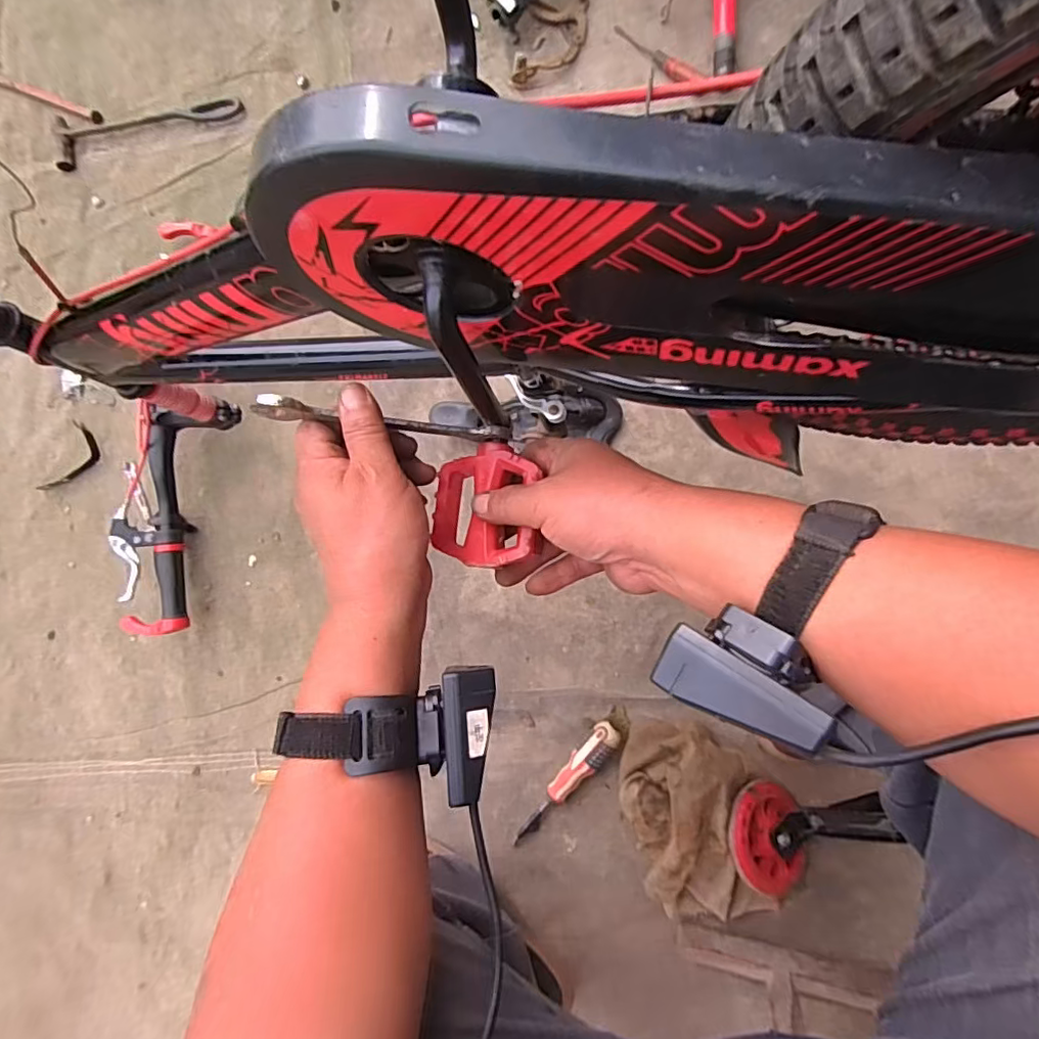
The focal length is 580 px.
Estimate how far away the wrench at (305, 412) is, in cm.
35.2
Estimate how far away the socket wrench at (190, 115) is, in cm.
83.9
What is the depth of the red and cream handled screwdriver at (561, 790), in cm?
70.5
